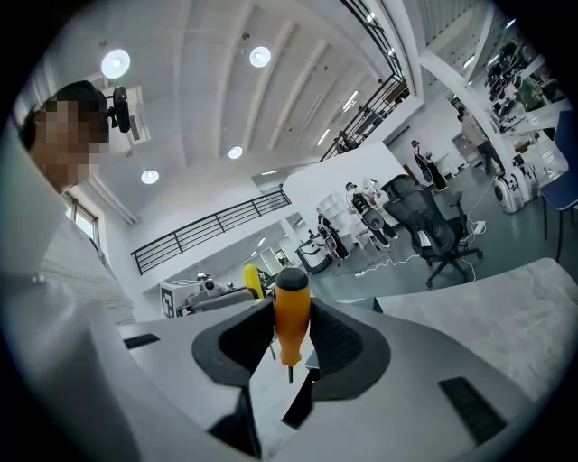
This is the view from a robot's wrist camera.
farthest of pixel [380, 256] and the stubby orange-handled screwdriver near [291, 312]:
Pixel [380, 256]
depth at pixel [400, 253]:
2.1m
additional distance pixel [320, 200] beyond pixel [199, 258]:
0.9m
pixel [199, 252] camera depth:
3.7m
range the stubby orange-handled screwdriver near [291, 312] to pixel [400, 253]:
2.9m
